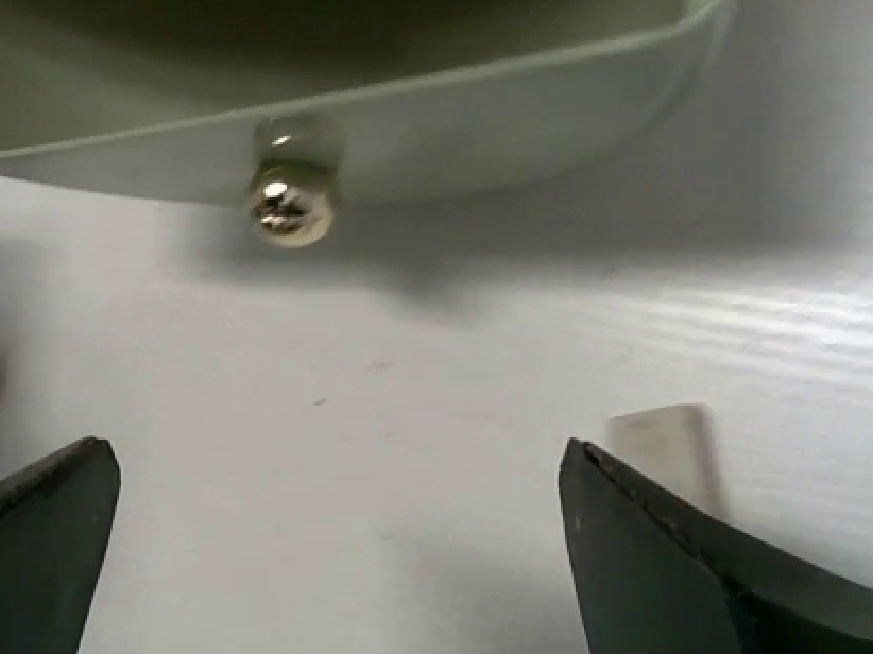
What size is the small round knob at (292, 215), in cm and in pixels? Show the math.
Physical size ≈ 2.0 cm
Endpoints: (292, 162), (292, 247)
Size in the image = 247 − 162 = 85 px
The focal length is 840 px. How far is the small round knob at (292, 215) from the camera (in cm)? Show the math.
Depth = focal length × physical size ÷ size in the image = 840 × 2.0 ÷ 85 = 19.8 cm
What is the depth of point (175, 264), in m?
0.323
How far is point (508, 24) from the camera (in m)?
0.230
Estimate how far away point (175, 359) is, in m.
0.319
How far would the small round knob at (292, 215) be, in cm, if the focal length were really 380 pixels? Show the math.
Depth = focal length × physical size ÷ size in the image = 380 × 2.0 ÷ 85 = 8.9 cm
